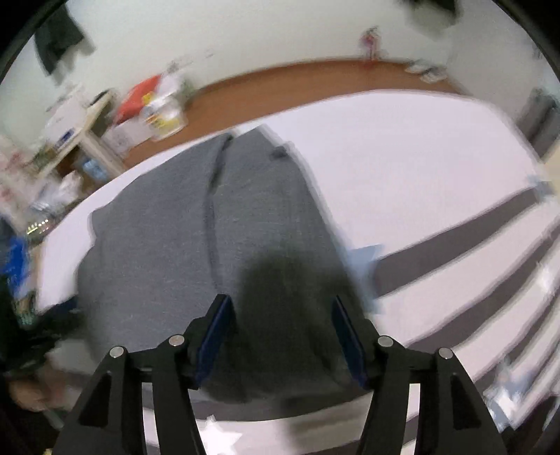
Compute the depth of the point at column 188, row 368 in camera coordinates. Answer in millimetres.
Approximately 65 millimetres.
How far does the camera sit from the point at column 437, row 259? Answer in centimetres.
It's roughly 21.1 centimetres from the lens.
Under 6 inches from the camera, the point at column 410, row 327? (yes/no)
no
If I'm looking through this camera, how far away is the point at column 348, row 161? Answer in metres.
Somewhere near 0.273 metres.
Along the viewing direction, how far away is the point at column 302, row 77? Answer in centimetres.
111.5 centimetres from the camera.
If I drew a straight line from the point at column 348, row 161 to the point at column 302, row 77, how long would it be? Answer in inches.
Close to 50.8 inches.
